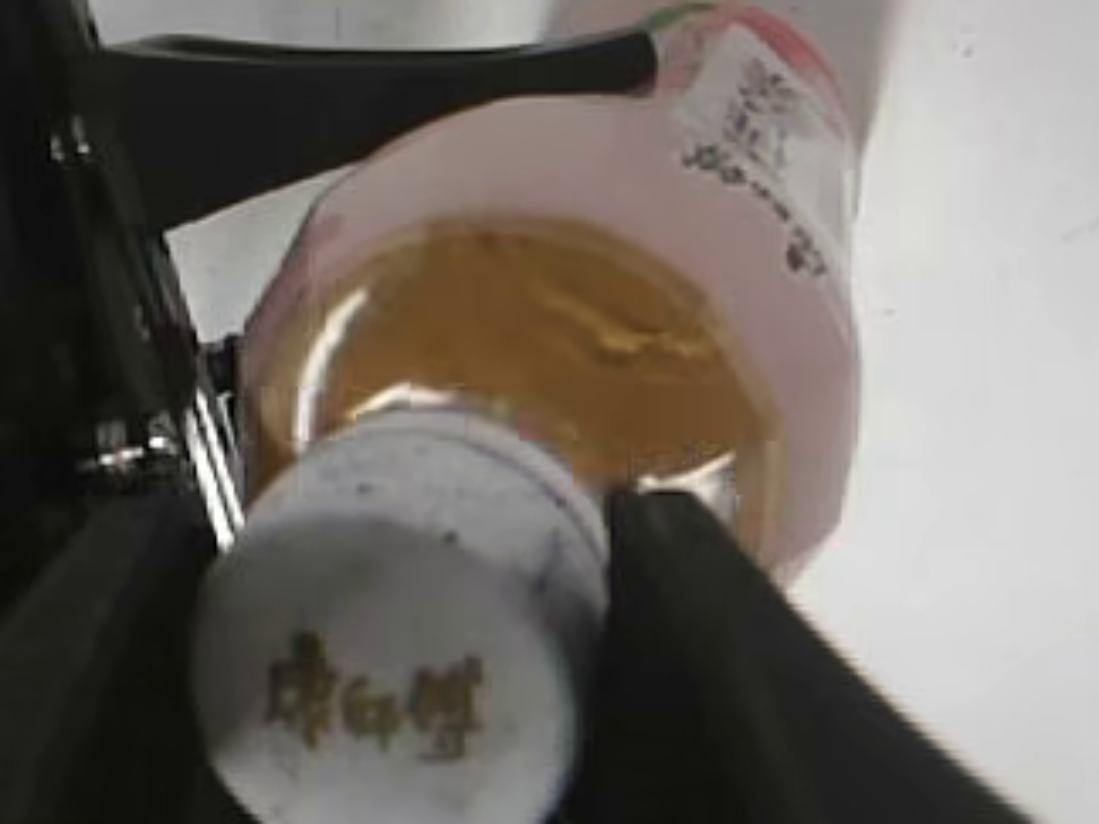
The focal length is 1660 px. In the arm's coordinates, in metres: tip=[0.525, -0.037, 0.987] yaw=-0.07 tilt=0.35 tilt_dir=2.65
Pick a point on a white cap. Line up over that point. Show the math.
White cap: pixel (395, 690)
Where the gripper would land: (402, 619)
Error right in the picture ≈ 0.004 m
Error up in the picture ≈ 0.002 m
Picture right, in the arm's axes = (cos(yaw), sin(yaw)) = (cos(-0.07), sin(-0.07)) = (0.998, -0.070)
Picture up, in the arm's axes = (-sin(yaw), cos(yaw)) = (0.070, 0.998)
Move = error right * picture right + error up * picture up = 0.004 * (0.998, -0.070) + 0.002 * (0.070, 0.998) = (0.004, 0.002) m
New position = tip + move = (0.525, -0.037) + (0.004, 0.002) = (0.529, -0.035) m
Length of the move = sqrt(0.004^2 + 0.002^2) = 0.004 m
Lined up already (within 0.02 m)? 0.004 < 0.02, so yes
